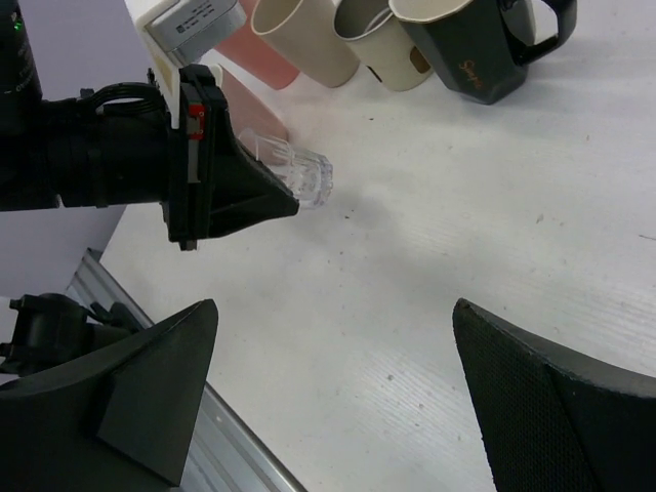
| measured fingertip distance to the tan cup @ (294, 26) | 32 cm |
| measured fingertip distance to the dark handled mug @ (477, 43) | 21 cm |
